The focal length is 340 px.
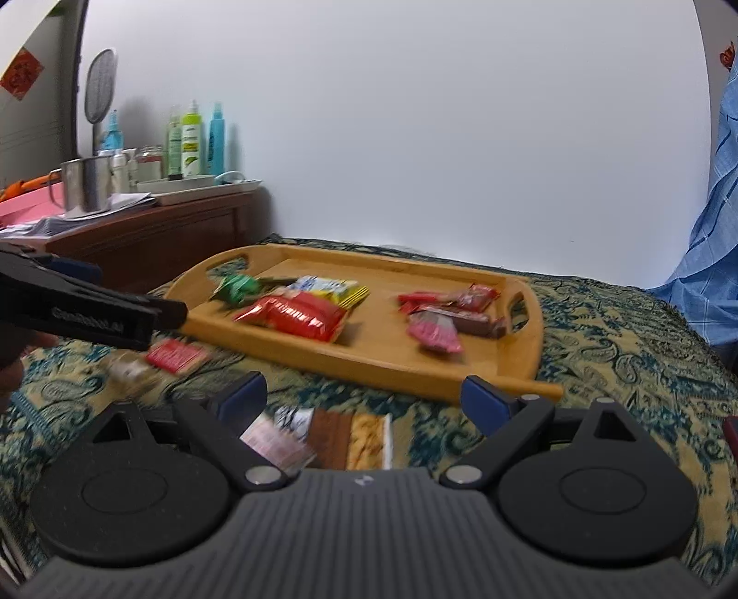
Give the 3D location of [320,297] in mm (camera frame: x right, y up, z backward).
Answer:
(-36, -3, -282)

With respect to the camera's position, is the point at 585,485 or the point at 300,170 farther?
the point at 300,170

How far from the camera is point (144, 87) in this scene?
2.481 feet

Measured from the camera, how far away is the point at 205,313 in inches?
12.55

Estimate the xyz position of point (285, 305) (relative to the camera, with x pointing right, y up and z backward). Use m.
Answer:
(-0.061, -0.009, -0.260)

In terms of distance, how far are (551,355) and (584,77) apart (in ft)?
1.843

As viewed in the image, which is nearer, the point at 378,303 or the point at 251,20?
the point at 378,303

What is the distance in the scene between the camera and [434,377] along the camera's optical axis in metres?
0.211

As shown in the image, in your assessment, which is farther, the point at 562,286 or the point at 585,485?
the point at 562,286

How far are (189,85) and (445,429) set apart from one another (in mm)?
975

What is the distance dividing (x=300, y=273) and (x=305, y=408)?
25.3cm

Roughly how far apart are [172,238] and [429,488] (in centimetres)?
57.6

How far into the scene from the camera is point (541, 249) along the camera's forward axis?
0.606 meters

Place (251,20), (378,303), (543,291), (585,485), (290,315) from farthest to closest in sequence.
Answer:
(251,20) → (543,291) → (378,303) → (290,315) → (585,485)

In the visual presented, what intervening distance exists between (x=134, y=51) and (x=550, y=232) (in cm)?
131.3

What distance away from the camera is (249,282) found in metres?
0.324

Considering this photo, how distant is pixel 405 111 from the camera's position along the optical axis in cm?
60.0

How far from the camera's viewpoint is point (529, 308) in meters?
0.283

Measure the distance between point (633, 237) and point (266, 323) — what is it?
68.6 centimetres

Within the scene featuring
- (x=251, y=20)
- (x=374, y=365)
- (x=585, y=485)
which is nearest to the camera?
(x=585, y=485)

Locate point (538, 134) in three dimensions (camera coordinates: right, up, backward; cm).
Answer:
(32.5, 29.8, -53.6)

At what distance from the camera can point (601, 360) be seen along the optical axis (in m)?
0.265

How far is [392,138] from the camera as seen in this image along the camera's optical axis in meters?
0.627
